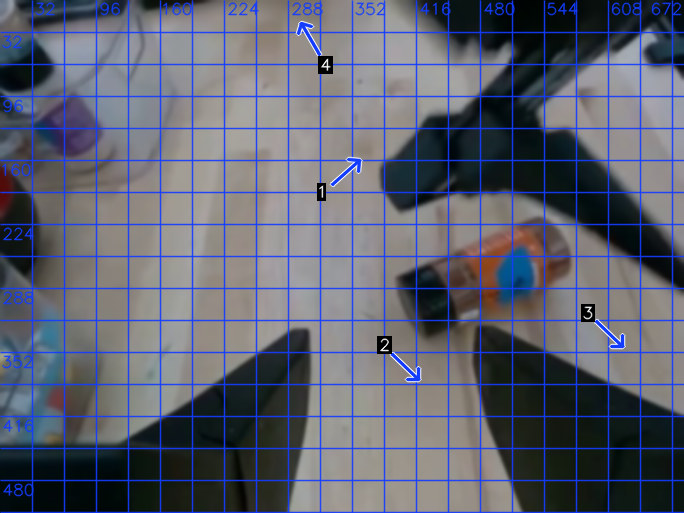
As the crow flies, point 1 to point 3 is 24.2 centimetres.
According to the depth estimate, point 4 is 53.4 centimetres from the camera.
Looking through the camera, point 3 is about 28.3 centimetres away.
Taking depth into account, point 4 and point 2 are 43.5 centimetres apart.
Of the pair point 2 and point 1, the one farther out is point 1.
